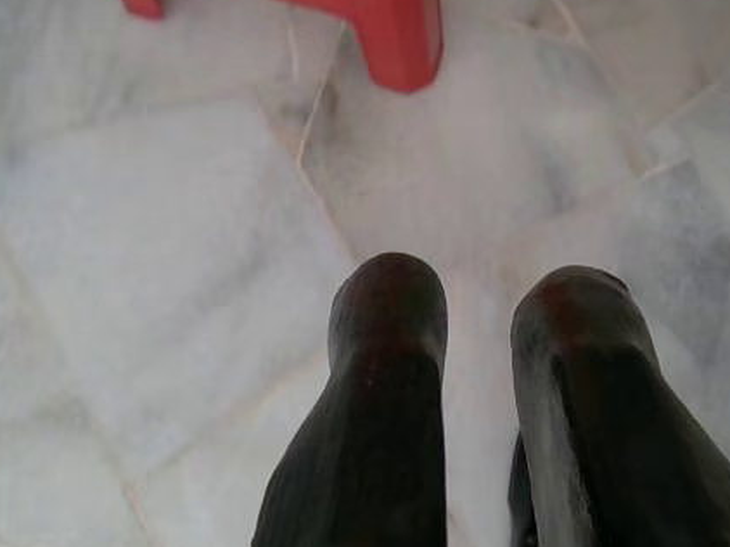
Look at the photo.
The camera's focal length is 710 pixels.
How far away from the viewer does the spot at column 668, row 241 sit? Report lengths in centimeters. 66.4 cm
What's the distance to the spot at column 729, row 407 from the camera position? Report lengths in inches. 25.0 in
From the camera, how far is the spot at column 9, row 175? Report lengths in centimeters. 74.8 cm
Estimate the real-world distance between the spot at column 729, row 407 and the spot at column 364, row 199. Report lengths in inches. 15.8 in
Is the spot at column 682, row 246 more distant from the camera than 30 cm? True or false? true
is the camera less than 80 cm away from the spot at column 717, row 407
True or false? true
